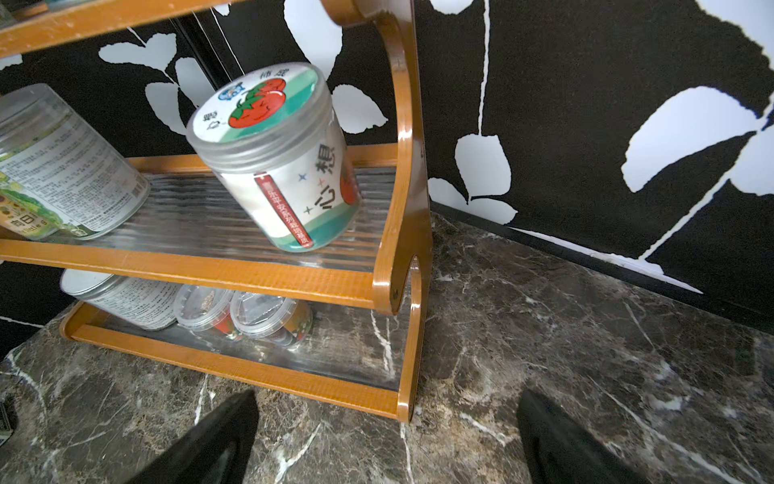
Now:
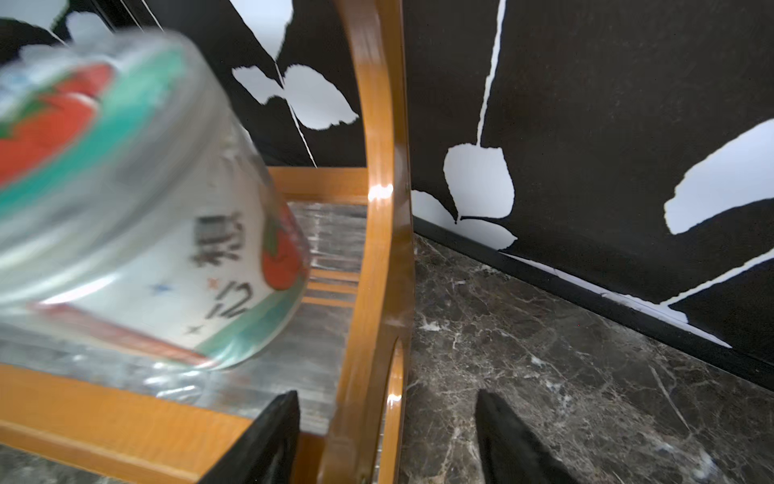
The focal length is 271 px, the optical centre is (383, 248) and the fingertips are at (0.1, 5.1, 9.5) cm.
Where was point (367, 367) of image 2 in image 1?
[396, 231]
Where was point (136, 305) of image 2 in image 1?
[291, 184]
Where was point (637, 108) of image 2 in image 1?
[587, 96]
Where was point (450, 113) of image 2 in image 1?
[457, 111]
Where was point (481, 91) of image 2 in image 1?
[478, 93]
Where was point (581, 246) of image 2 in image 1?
[568, 212]
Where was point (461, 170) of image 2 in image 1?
[468, 156]
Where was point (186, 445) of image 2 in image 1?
[299, 280]
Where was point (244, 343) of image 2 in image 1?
[326, 231]
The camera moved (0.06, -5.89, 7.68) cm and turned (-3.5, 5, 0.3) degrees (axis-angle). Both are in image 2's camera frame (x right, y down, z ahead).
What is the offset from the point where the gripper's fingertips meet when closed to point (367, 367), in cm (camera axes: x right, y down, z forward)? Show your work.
Same point in image 1: (396, 231)
Lens distortion: small
With the camera's turn undone = (396, 231) rotated by (3.5, -5, -0.3) degrees = (372, 214)
Disparity in y = 214 - 367 = -153 px
Pixels from centre = 214 - 248 = -34 px
Depth = (focal length * move down - pixels from centre * move ahead) / disparity = (271 * (-5.89) - (-34) * 7.68) / (-153) = (-1596.19 - (-261.12)) / (-153) = -1335.07 / (-153) = 8.7 cm
Right of the camera ~ -0.5 cm
Down from the camera ~ 3.6 cm
Offset = (right, down, depth) - fingertips = (-0.5, 3.6, 8.7) - (0.1, 5.1, 9.5) = (-0.6, -1.5, -0.8) cm
Between the fingers? maybe
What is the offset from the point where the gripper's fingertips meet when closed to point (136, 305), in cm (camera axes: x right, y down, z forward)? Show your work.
Same point in image 1: (291, 184)
Lens distortion: small, but non-square pixels can throw off triangulation
Depth ~ 7.5 cm
Right of the camera = (x - centre x) * depth / focal length = (136 - 383) * 7.5 / 271 = -6.8 cm
Down from the camera = (y - centre y) * depth / focal length = (305 - 248) * 7.5 / 271 = 1.6 cm
Offset = (right, down, depth) - fingertips = (-6.8, 1.6, 7.5) - (0.1, 5.1, 9.5) = (-6.9, -3.5, -2.0) cm
Between the fingers? no
